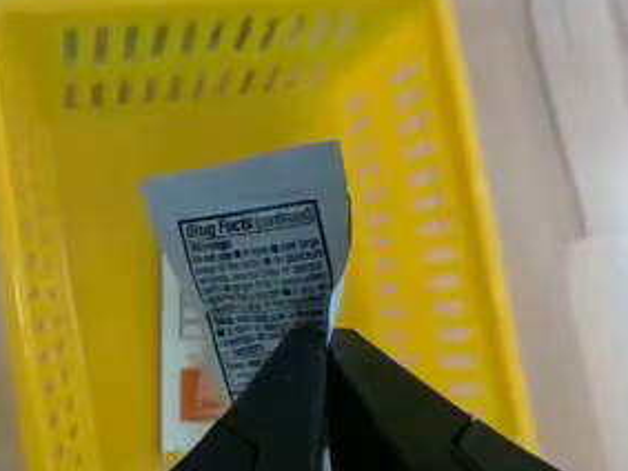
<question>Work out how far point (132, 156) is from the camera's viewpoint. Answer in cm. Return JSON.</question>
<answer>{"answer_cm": 20.7}</answer>
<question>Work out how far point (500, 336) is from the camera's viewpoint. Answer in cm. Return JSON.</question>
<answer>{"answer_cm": 17.8}</answer>
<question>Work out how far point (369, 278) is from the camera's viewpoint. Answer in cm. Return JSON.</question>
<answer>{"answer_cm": 22.4}</answer>
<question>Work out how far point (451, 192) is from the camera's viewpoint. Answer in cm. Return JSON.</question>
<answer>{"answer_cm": 18.6}</answer>
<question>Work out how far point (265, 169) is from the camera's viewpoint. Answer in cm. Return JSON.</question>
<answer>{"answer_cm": 10.7}</answer>
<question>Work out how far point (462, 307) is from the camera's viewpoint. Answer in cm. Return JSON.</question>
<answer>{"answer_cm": 18.8}</answer>
